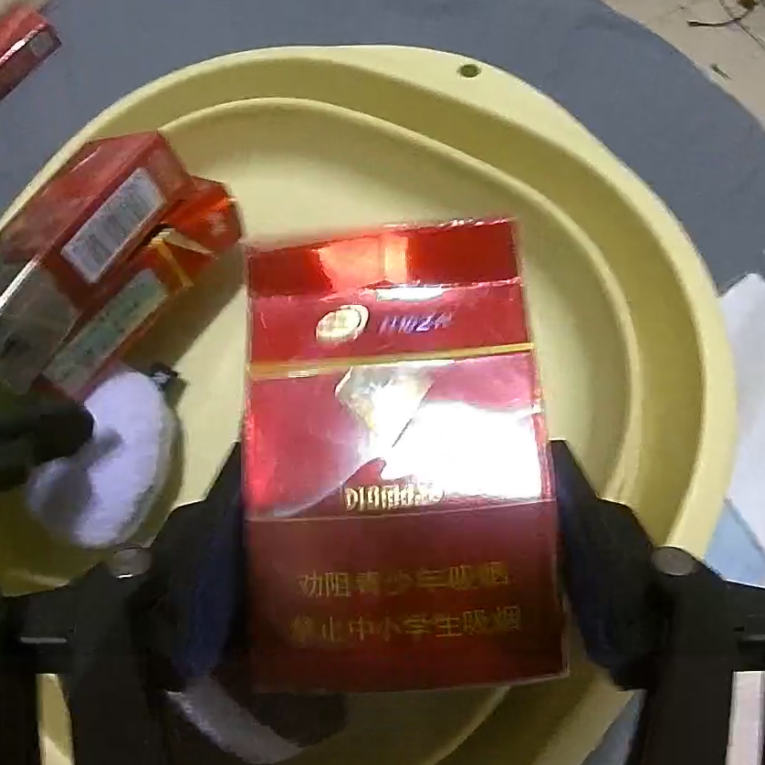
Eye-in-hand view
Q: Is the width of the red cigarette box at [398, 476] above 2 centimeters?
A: yep
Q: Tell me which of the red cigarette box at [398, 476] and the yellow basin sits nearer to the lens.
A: red cigarette box
